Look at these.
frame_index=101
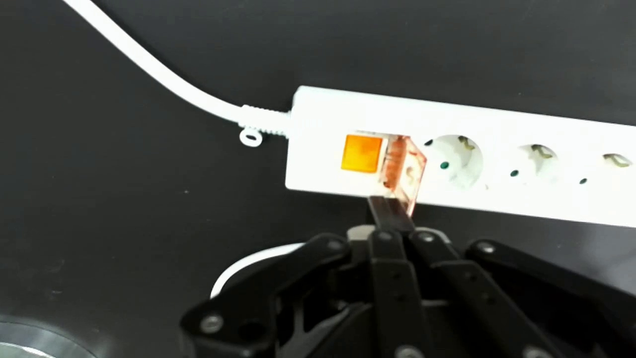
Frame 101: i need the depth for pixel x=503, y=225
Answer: It's roughly 0.262 meters from the lens.
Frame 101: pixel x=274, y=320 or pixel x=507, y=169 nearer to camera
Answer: Pretty sure it's pixel x=274, y=320.
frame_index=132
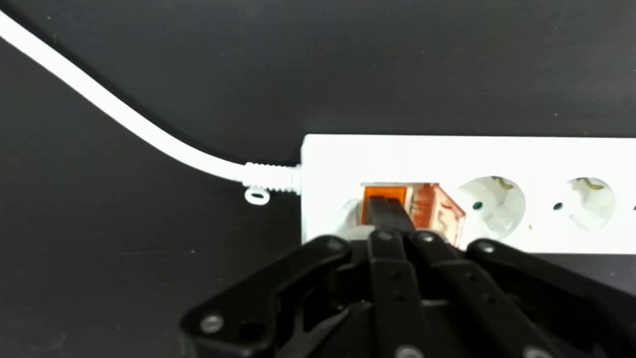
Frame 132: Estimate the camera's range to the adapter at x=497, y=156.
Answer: I'd say 0.174 meters.
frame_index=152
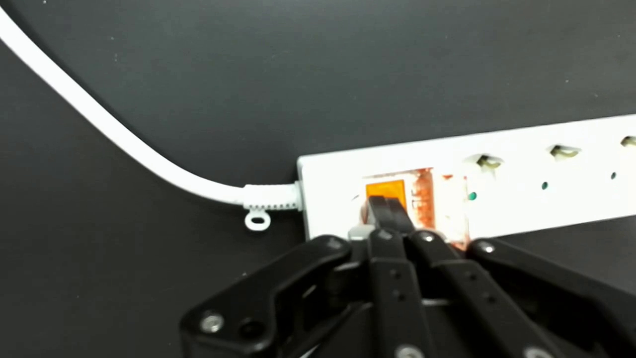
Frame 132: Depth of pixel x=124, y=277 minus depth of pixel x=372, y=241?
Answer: About 0.111 meters further away.
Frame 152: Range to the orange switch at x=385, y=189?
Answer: Close to 0.183 meters.
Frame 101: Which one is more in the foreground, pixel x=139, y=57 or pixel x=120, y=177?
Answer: pixel x=139, y=57
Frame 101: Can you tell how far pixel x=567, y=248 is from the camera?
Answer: Depth: 0.271 meters.
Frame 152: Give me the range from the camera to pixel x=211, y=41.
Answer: I'd say 0.186 meters.
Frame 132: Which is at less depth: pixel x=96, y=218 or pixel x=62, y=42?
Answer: Pixel x=62, y=42, I think.
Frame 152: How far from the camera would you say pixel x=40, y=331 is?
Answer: Approximately 0.199 meters.
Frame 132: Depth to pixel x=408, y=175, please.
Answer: Close to 0.172 meters.
